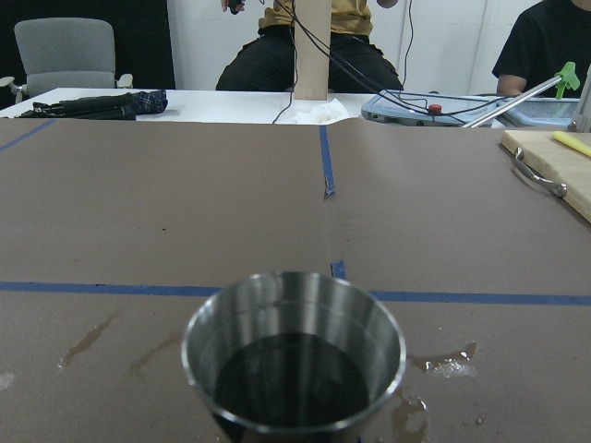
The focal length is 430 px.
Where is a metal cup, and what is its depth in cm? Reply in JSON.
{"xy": [288, 322], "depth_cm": 11.8}
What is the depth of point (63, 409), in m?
0.21
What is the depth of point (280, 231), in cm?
36.6
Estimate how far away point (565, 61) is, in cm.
146.7
